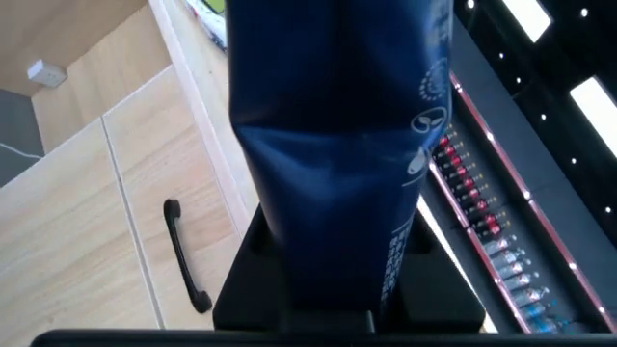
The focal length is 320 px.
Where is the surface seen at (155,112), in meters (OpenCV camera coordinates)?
(-0.185, -0.072, 0.379)

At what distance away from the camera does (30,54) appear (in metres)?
1.050

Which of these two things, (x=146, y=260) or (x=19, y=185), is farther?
(x=19, y=185)

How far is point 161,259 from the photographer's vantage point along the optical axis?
0.352 m

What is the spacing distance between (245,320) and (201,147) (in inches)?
12.03

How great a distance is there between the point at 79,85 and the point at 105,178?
3.219ft

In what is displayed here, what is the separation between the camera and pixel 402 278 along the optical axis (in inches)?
2.86

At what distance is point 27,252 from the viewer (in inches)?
17.83

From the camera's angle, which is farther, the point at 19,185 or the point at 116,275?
the point at 19,185

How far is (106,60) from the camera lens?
110.3 centimetres

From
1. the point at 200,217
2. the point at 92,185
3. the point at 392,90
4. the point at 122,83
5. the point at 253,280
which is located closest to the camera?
the point at 392,90

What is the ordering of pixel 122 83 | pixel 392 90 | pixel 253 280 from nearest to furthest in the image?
pixel 392 90 → pixel 253 280 → pixel 122 83

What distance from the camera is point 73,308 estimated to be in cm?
40.3

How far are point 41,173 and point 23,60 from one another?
910 millimetres

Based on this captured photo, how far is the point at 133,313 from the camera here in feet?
1.184

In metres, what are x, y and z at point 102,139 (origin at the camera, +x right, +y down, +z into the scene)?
(-0.271, -0.043, 0.412)

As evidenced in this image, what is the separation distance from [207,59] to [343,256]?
440 mm

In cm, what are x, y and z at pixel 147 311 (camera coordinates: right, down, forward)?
(-18.1, 15.7, 35.3)

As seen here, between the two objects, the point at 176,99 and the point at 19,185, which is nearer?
the point at 176,99

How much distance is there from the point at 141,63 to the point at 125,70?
7.0 centimetres

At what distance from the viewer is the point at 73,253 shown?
0.414 meters

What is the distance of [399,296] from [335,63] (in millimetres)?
52

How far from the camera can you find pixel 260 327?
0.065 metres
